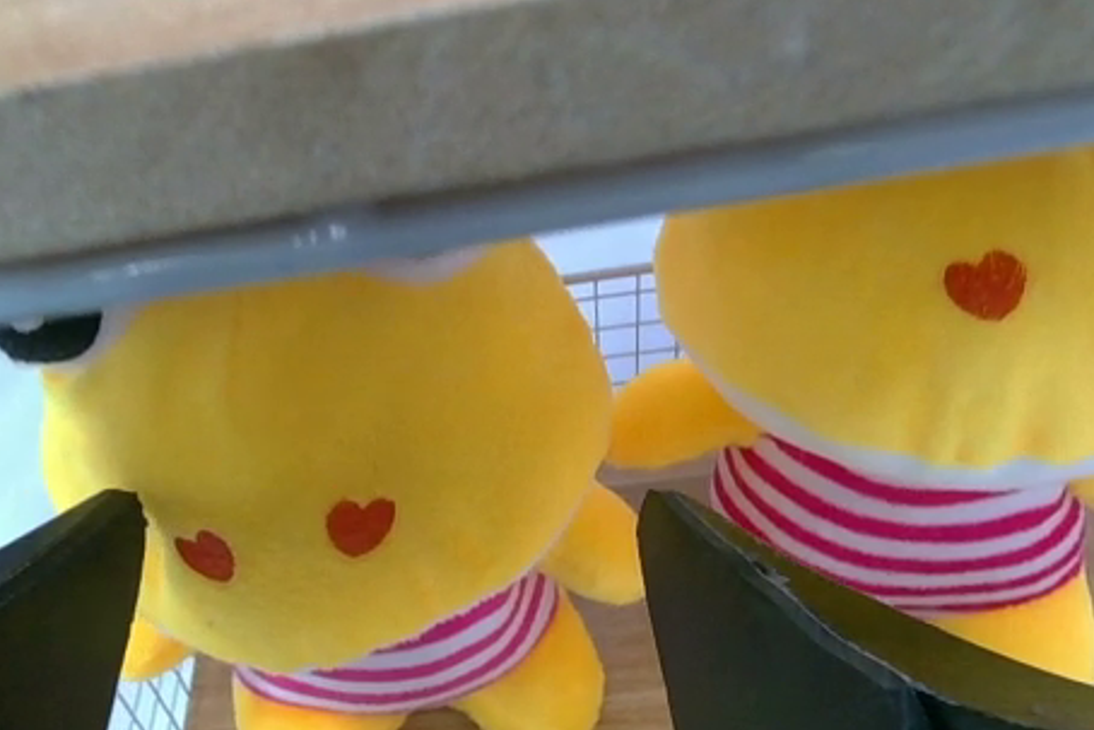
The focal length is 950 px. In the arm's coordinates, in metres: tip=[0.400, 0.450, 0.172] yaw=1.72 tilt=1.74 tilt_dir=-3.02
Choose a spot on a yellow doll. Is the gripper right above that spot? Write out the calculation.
Yellow doll: pixel (931, 362)
Where the gripper would land: (390, 509)
Offset right in the picture ≈ 0.090 m
Offset up in the picture ≈ 0.018 m
Picture right, in the arm's axes = (cos(yaw), sin(yaw)) = (cos(1.72), sin(1.72)) = (-0.149, 0.989)
Picture up, in the arm's axes = (-sin(yaw), cos(yaw)) = (-0.989, -0.149)
Move = offset right · picture right + offset up · picture up = 0.090 · (-0.149, 0.989) + 0.018 · (-0.989, -0.149) = (-0.031, 0.086) m
Target = tip + move = (0.400, 0.450) + (-0.031, 0.086) = (0.369, 0.536) m
Distance to move = √((-0.031)² + 0.086²) = 0.091 m
Lined up (within 0.02 m)? 0.091 ≥ 0.02, so no
